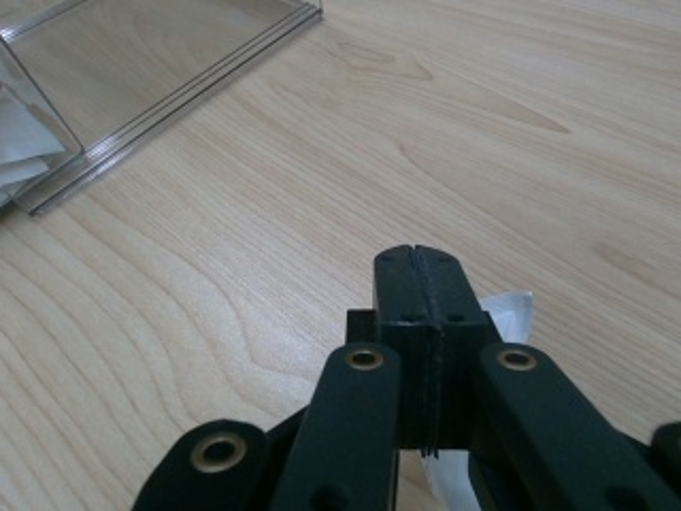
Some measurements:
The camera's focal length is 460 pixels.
**Question:** For this image, determine the depth of the point at (88, 152). Use millimetres. Number only.
**Answer:** 213

**Question:** I'd like the distance from the camera to the table located at (611, 160). Use millimetres. Number only.
**Answer:** 186

**Question:** between the point at (133, 477) and the point at (645, 160) which is further from camera
**Answer:** point at (645, 160)

**Question:** What distance is the point at (324, 128) from the camera at in millimetres? Number only.
**Answer:** 215

**Question:** Estimate the depth separation of the point at (390, 77) relative to the point at (637, 279). Use millimetres. Number only.
**Answer:** 79

